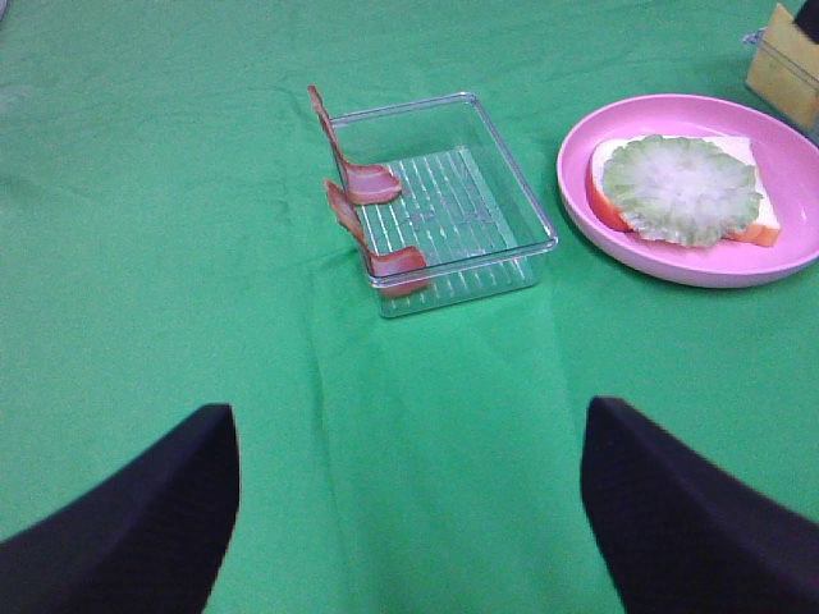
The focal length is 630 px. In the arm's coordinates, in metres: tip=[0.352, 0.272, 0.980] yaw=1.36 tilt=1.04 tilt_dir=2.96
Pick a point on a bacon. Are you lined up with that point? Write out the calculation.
Bacon: at (371, 184)
Going straight down, the gripper lands: below the image
Error right in the image ≈ -0.035 m
Error up in the image ≈ 0.350 m
Image right, in the arm's axes = (cos(yaw), sin(yaw)) = (cos(1.36), sin(1.36)) = (0.209, 0.978)
Image up, in the arm's axes = (-sin(yaw), cos(yaw)) = (-0.978, 0.209)
Move = error right × image right + error up × image up = -0.035 × (0.209, 0.978) + 0.350 × (-0.978, 0.209) = (-0.350, 0.039) m
Goal = tip + move = (0.352, 0.272) + (-0.350, 0.039) = (0.002, 0.311) m
Length of the move = √((-0.350)² + 0.039²) = 0.352 m
Lined up (within 0.02 m)? 0.352 ≥ 0.02, so no
